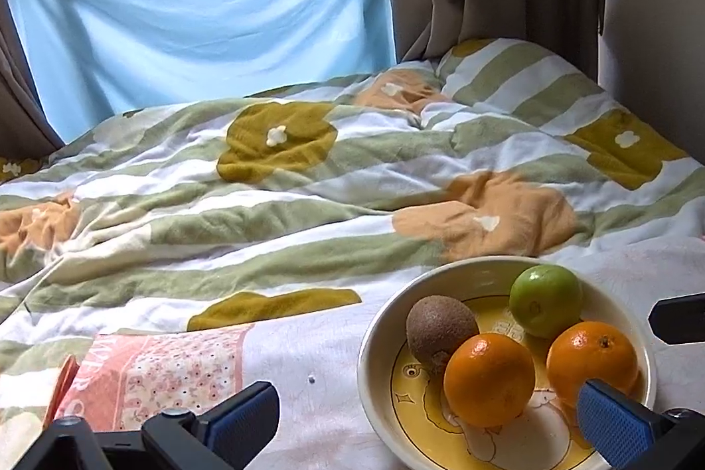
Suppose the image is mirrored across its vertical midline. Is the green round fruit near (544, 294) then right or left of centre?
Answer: Left.
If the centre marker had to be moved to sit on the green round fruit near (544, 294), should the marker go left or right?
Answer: Right.
